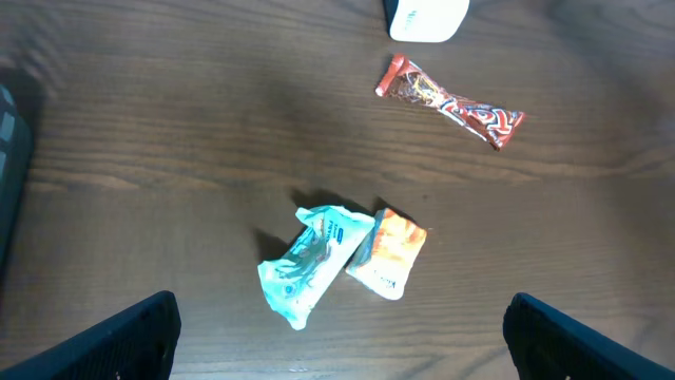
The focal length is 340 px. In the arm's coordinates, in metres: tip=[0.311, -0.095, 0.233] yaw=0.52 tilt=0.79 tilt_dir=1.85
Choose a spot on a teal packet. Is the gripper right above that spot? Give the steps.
Teal packet: at (296, 276)
Spot straight below the gripper: (281, 301)
Gap right in the picture ~ 0.012 m
Gap up in the picture ~ 0.021 m
Picture right, in the arm's axes = (cos(yaw), sin(yaw)) = (cos(0.52), sin(0.52)) = (0.868, 0.497)
Picture up, in the arm's axes = (-sin(yaw), cos(yaw)) = (-0.497, 0.868)
Move = gap right * picture right + gap up * picture up = 0.012 * (0.868, 0.497) + 0.021 * (-0.497, 0.868) = (0.000, 0.024) m
Goal = tip + move = (0.311, -0.095) + (0.000, 0.024) = (0.311, -0.071) m
Length of the move = sqrt(0.000**2 + 0.024**2) = 0.024 m
Lined up (within 0.02 m)? 0.024 >= 0.02, so no
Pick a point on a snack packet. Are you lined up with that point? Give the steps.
Snack packet: at (385, 254)
Spot straight below the gripper: (281, 301)
Gap right in the picture ~ 0.094 m
Gap up in the picture ~ 0.042 m
Picture right, in the arm's axes = (cos(yaw), sin(yaw)) = (cos(0.52), sin(0.52)) = (0.868, 0.497)
Picture up, in the arm's axes = (-sin(yaw), cos(yaw)) = (-0.497, 0.868)
Move = gap right * picture right + gap up * picture up = 0.094 * (0.868, 0.497) + 0.042 * (-0.497, 0.868) = (0.061, 0.083) m
Goal = tip + move = (0.311, -0.095) + (0.061, 0.083) = (0.372, -0.012) m
Length of the move = sqrt(0.061**2 + 0.083**2) = 0.103 m
Lined up (within 0.02 m)? 0.103 >= 0.02, so no
